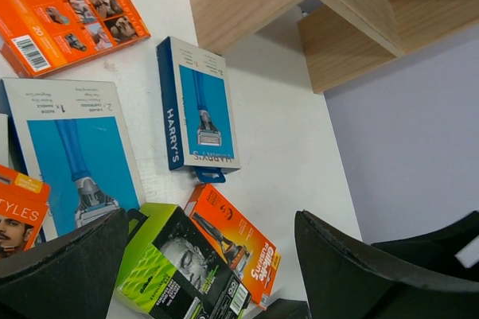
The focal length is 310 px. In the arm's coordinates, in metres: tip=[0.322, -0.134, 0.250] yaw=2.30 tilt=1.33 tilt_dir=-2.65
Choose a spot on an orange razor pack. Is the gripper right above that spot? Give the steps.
Orange razor pack: pixel (7, 200)
Where the gripper would land: (56, 252)
Error right in the image ≈ -0.059 m
Error up in the image ≈ 0.030 m
Image right, in the arm's axes = (cos(yaw), sin(yaw)) = (cos(2.30), sin(2.30)) = (-0.666, 0.746)
Image up, in the arm's axes = (-sin(yaw), cos(yaw)) = (-0.746, -0.666)
Move = error right · image right + error up · image up = -0.059 · (-0.666, 0.746) + 0.030 · (-0.746, -0.666) = (0.017, -0.064) m
Target = tip + move = (0.322, -0.134) + (0.017, -0.064) = (0.339, -0.198) m
Length of the move = √(0.017² + (-0.064)²) = 0.066 m
Lined up (within 0.02 m)? 0.066 ≥ 0.02, so no
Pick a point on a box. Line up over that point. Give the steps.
Box: pixel (173, 279)
Where the gripper would land: (56, 252)
Error right in the image ≈ 0.089 m
Error up in the image ≈ -0.023 m
Image right, in the arm's axes = (cos(yaw), sin(yaw)) = (cos(2.30), sin(2.30)) = (-0.666, 0.746)
Image up, in the arm's axes = (-sin(yaw), cos(yaw)) = (-0.746, -0.666)
Move = error right · image right + error up · image up = 0.089 · (-0.666, 0.746) + (-0.023) · (-0.746, -0.666) = (-0.042, 0.082) m
Target = tip + move = (0.322, -0.134) + (-0.042, 0.082) = (0.280, -0.052) m
Length of the move = √((-0.042)² + 0.082²) = 0.092 m
Already lined up (within 0.02 m)? 0.092 ≥ 0.02, so no
